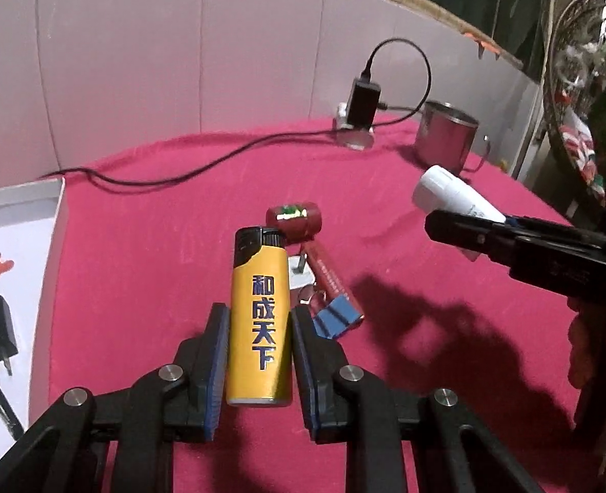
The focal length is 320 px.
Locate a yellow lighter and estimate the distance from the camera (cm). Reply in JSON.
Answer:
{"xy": [260, 283], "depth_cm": 12.2}

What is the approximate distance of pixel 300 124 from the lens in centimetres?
48.4

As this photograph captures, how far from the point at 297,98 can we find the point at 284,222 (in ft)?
0.99

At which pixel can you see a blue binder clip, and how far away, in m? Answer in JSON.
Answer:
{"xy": [337, 319], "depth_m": 0.197}

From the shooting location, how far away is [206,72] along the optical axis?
0.34 m

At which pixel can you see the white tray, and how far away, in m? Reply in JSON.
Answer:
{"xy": [57, 232], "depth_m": 0.190}

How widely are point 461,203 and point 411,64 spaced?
1.881 feet

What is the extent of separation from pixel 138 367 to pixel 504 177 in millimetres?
594

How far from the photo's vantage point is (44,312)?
0.466 feet

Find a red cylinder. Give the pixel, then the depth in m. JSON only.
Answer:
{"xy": [294, 218], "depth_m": 0.252}

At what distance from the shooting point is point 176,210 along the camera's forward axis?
0.900 ft

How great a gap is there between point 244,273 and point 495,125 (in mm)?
1522

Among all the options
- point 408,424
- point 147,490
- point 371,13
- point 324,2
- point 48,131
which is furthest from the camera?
point 371,13

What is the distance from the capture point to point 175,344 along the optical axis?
0.582 feet

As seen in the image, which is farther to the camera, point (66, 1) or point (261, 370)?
point (66, 1)

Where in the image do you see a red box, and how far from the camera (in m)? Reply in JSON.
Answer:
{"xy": [326, 273], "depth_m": 0.231}

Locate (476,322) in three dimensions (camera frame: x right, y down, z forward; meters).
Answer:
(0.149, 0.064, 0.234)

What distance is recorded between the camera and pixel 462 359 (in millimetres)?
205

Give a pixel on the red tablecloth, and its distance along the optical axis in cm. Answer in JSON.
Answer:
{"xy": [160, 263], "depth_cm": 22.4}

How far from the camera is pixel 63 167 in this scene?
0.29m

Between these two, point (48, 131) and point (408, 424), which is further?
point (48, 131)

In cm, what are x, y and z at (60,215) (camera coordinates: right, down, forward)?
(-19.1, -2.4, 19.6)

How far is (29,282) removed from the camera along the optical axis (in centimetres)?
17.5
